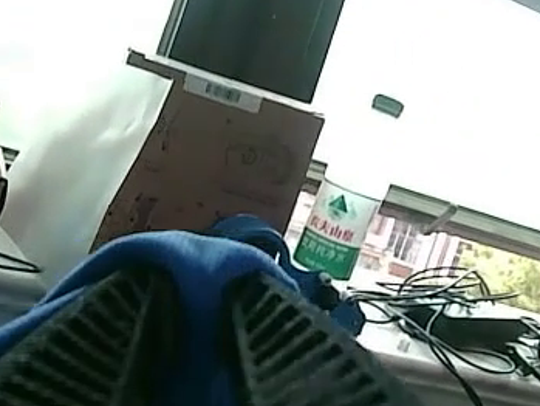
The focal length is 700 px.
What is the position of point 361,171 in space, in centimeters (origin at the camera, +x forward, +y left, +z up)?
(69.5, -9.1, 3.2)

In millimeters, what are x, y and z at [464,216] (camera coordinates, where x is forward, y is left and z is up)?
(1234, -340, -22)

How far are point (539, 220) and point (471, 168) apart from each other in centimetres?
19.0

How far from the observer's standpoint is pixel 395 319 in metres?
0.72

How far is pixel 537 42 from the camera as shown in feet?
3.57

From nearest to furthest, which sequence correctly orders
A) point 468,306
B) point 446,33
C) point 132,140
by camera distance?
point 132,140 < point 468,306 < point 446,33

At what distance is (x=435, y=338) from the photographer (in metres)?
0.70

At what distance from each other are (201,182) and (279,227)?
0.09m

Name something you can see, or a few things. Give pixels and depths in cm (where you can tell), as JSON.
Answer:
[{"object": "blue shirt", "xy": [186, 264]}, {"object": "bottle", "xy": [336, 223], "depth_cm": 69.0}]

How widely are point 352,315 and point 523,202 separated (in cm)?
71.8

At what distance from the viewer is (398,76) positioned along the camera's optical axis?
1046mm

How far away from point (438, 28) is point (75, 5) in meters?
0.53

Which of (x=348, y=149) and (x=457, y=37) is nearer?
(x=348, y=149)

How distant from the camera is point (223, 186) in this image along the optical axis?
2.008 feet

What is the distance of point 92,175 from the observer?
57.1 centimetres

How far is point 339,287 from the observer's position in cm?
69.5

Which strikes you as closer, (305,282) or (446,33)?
(305,282)

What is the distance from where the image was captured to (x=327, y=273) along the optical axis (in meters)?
0.69
